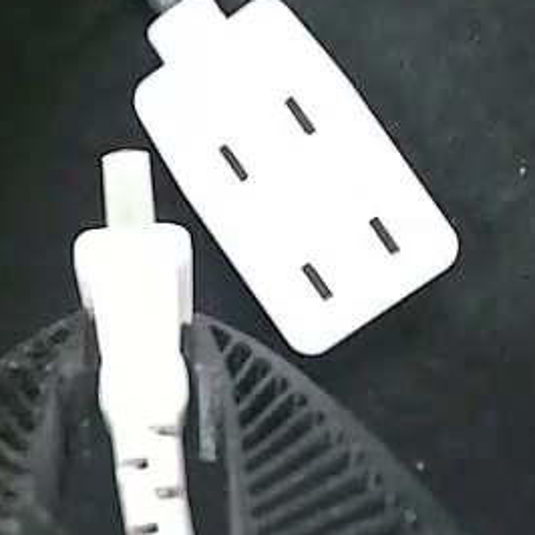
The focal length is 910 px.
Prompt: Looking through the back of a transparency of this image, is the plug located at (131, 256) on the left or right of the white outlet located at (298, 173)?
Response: Right

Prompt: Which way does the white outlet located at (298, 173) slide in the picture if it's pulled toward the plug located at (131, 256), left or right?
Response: Left

